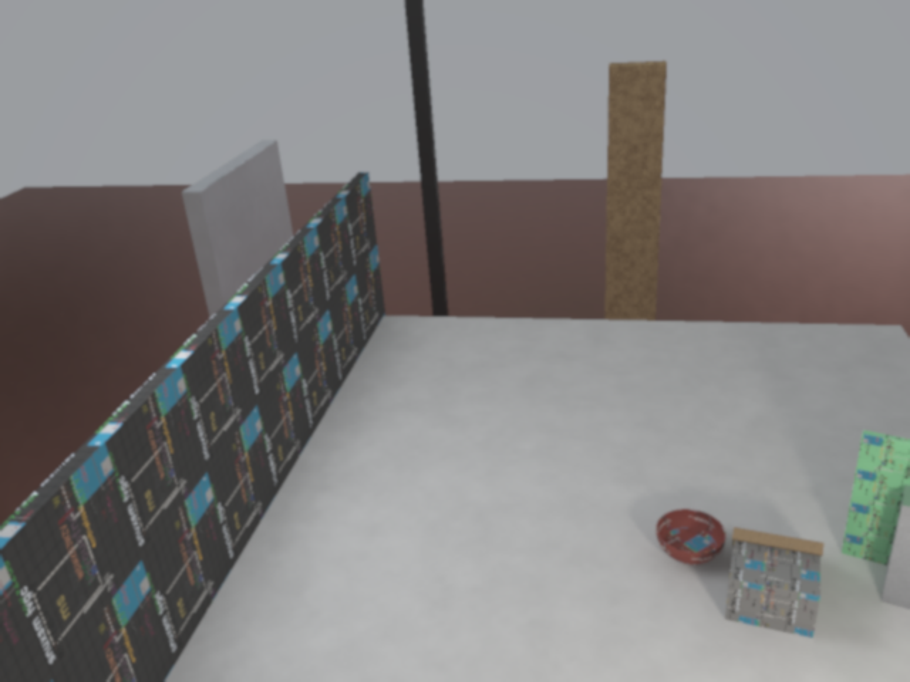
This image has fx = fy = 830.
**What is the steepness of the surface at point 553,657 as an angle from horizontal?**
roughly 0°

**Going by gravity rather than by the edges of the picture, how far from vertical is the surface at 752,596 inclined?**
roughly 0°

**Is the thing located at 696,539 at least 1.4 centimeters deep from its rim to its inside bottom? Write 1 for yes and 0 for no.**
1

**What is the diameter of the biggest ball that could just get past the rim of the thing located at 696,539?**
roughly 8.0 centimeters

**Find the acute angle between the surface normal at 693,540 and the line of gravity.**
roughly 2°

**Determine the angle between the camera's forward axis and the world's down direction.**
roughly 63°

